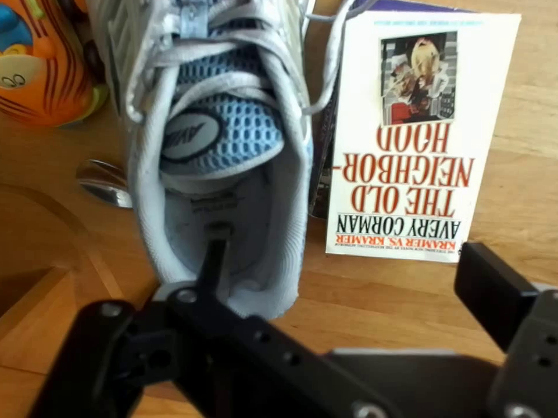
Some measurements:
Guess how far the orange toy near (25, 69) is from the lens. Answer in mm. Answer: Depth: 291 mm.
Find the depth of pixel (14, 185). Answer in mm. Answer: Close to 393 mm.
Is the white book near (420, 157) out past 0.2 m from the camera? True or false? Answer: True.
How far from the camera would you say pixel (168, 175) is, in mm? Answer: That's 167 mm.
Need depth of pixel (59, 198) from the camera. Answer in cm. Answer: Approximately 39.5 cm.
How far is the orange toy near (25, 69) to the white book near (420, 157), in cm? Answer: About 28.3 cm, straight-line.
